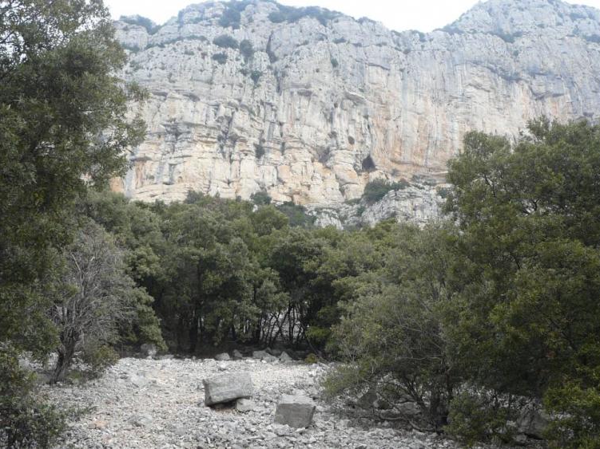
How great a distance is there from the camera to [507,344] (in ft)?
30.8

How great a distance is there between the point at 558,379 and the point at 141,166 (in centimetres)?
7894

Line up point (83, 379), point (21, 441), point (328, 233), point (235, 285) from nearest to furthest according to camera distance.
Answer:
point (21, 441)
point (83, 379)
point (235, 285)
point (328, 233)

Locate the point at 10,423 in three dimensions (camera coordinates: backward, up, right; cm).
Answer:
(-705, -281, -408)

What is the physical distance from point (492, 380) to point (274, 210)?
1244 inches

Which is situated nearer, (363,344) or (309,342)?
(363,344)

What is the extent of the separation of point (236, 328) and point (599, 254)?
2646 cm

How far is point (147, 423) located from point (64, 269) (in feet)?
15.4

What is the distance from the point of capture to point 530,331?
8.73 metres

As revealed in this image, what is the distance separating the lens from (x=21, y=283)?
8383mm

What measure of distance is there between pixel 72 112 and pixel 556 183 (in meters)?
9.68

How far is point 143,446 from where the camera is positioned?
10489 mm

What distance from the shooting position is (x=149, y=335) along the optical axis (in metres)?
20.7

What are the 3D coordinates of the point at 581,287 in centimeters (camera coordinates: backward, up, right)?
(-865, -115, 513)

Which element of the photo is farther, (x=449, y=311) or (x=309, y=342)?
(x=309, y=342)

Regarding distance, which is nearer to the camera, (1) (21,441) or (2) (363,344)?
(1) (21,441)

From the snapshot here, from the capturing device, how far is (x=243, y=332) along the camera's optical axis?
32018 mm

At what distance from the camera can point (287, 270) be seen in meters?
31.7

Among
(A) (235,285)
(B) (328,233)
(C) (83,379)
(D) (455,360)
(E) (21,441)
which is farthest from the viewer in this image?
(B) (328,233)

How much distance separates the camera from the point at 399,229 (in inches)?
707

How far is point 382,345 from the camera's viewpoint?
510 inches

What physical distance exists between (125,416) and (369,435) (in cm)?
619

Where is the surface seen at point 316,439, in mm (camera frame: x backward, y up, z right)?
(-11563, -5121, 407)
